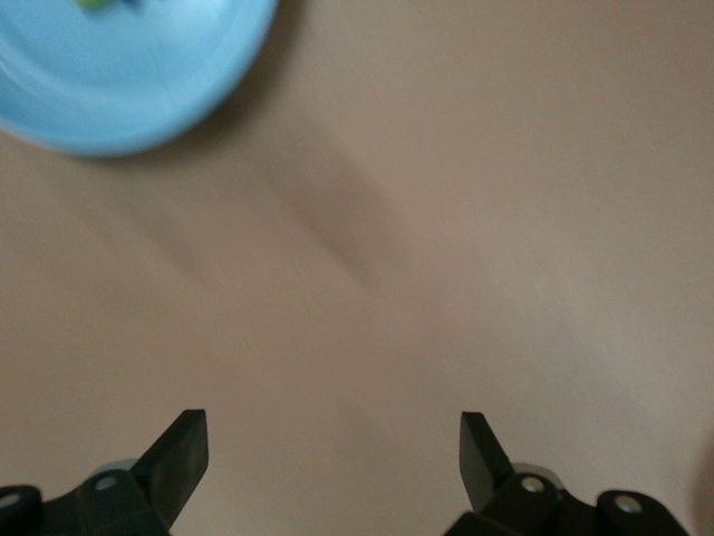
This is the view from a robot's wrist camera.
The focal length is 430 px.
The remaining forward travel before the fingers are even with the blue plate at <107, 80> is 0.065m.
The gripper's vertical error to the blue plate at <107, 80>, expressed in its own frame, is 0.154m up.
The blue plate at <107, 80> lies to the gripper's left.
